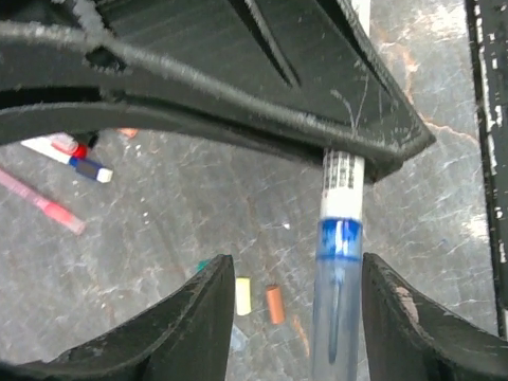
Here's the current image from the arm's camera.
1. How far do the arm's fingertips sit from the pink pen near (53, 211)?
(A) 6.6 inches
(B) 9.7 inches
(C) 20.8 inches
(D) 14.2 inches
D
